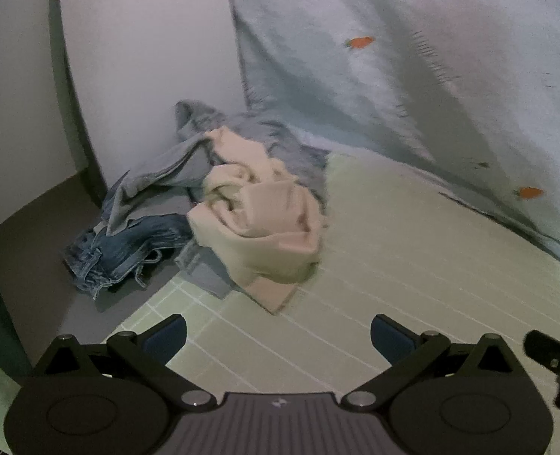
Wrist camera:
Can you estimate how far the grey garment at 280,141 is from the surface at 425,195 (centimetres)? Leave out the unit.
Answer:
32.8
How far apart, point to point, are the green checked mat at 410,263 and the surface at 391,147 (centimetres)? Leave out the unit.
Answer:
32.4
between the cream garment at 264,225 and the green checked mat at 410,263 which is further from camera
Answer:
green checked mat
